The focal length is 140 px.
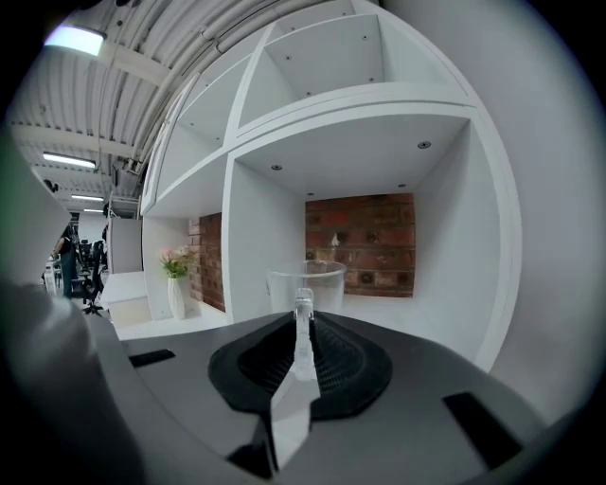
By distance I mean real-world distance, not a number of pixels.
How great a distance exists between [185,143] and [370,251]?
2.427 feet

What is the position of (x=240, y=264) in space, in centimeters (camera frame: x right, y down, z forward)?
(-8.1, 3.0, 17.1)

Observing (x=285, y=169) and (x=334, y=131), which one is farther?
(x=285, y=169)

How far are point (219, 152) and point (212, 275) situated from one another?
686mm

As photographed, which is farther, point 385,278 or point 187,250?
point 187,250

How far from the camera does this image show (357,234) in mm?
383

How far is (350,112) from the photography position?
99 mm

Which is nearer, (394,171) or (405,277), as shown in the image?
(394,171)

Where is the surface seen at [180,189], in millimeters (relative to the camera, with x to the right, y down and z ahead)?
(-294, -121, 264)

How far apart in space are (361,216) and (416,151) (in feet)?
0.843

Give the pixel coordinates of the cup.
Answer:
[309, 280]

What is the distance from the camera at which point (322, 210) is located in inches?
16.65

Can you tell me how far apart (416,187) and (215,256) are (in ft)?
2.642

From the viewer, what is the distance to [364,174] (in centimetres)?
20.2

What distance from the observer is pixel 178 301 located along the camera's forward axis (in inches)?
20.73

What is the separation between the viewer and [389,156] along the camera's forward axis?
0.480ft

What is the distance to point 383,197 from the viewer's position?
35.1cm

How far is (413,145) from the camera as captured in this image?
11.6cm
